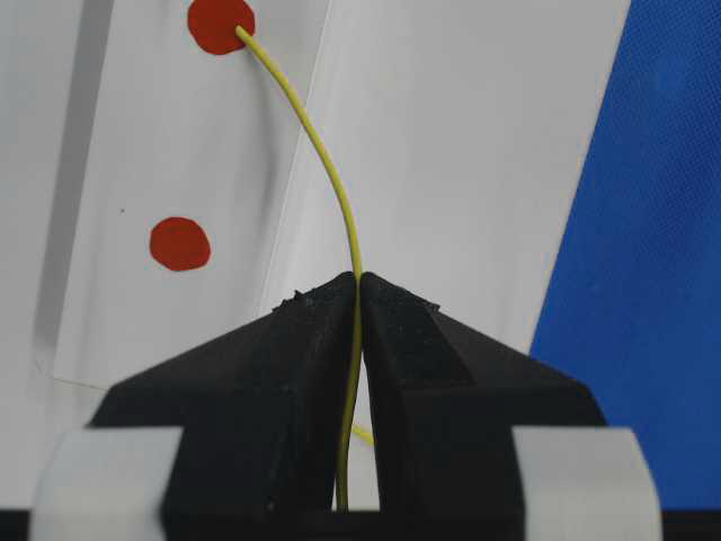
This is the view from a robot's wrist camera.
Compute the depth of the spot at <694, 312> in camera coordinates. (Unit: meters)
I'd say 0.245 meters.
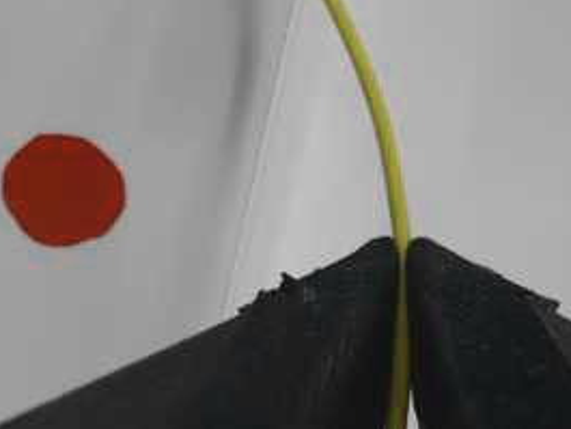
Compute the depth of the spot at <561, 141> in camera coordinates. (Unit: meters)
I'd say 0.226 meters.
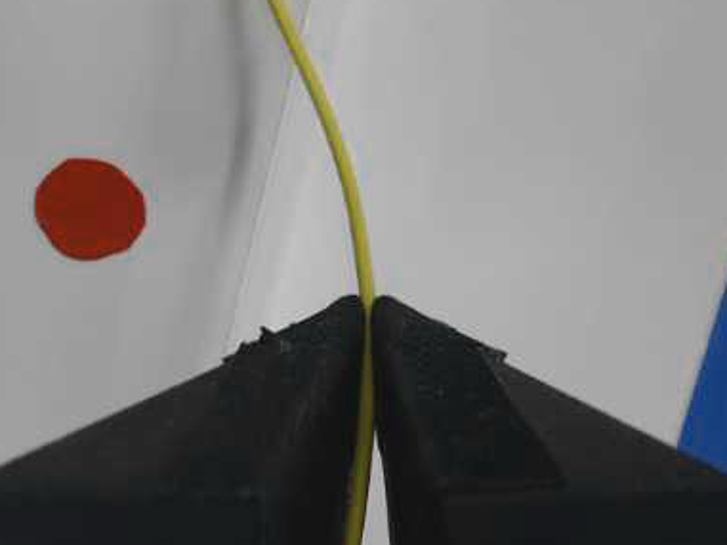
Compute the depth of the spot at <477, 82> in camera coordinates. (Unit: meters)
I'd say 0.220 meters.
